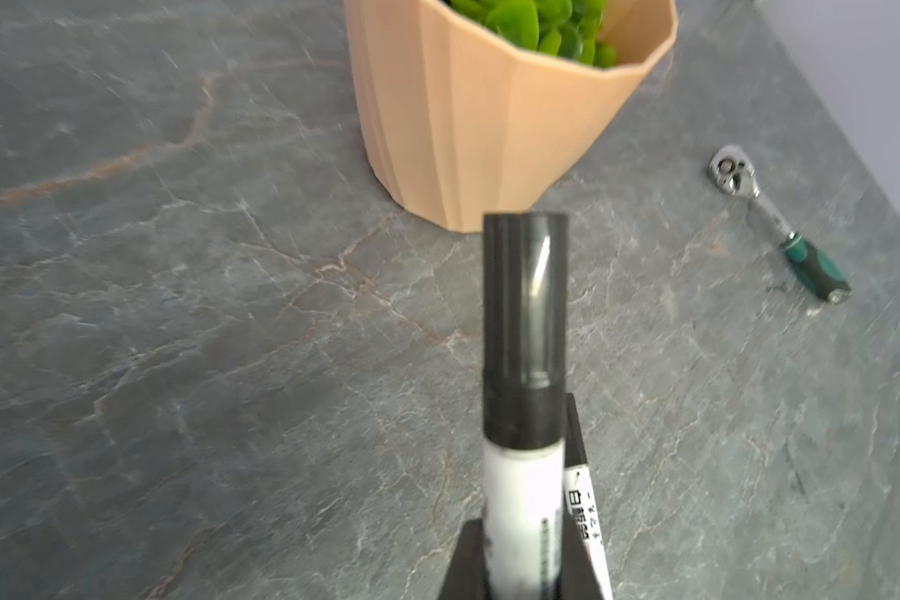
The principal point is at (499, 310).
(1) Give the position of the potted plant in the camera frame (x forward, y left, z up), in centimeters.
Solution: (16.6, -3.2, 11.1)
